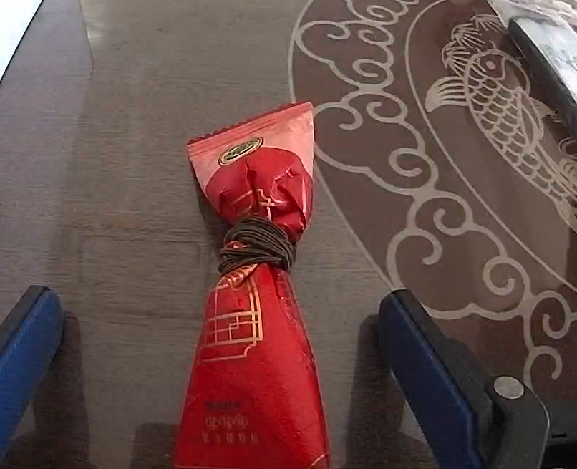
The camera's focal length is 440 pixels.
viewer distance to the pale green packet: Not in the image
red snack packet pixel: column 254, row 345
